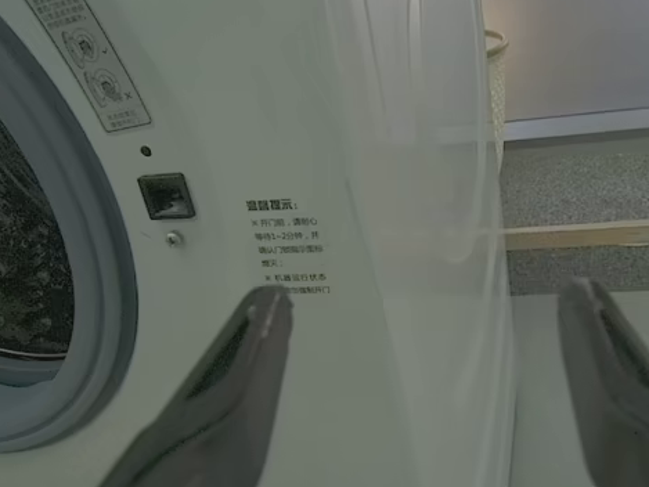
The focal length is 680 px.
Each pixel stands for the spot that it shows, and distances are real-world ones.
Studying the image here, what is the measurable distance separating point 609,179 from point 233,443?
42.90 inches

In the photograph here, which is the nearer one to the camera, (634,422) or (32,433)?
(634,422)

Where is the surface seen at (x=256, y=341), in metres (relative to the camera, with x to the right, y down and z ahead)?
(-0.009, 0.014, 0.099)

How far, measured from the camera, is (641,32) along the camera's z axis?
1.09m

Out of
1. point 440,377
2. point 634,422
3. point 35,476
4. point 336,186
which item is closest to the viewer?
point 634,422

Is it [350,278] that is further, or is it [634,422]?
[350,278]

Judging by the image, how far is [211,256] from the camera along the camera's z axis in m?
0.34

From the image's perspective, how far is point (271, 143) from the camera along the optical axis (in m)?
0.28

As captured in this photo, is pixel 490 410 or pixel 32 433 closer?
pixel 32 433

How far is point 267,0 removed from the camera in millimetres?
253

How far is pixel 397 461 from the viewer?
35.2 cm

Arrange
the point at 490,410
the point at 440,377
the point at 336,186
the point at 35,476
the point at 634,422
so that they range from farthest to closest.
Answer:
1. the point at 490,410
2. the point at 35,476
3. the point at 440,377
4. the point at 336,186
5. the point at 634,422

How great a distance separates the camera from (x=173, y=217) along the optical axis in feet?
1.11

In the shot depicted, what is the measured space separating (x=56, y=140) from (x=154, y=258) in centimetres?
7.2

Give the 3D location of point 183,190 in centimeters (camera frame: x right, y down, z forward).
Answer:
(-6.4, -2.5, 32.7)

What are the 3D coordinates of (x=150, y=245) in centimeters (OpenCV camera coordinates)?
(-8.5, 0.1, 35.3)

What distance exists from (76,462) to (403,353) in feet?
0.82

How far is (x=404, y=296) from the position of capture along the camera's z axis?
0.34 m

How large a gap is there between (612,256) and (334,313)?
2.547 feet

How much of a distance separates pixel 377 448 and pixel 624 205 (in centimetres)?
77.9

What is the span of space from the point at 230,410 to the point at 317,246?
21.3 cm

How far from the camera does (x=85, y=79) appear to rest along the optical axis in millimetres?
315

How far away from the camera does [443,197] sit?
0.43 metres
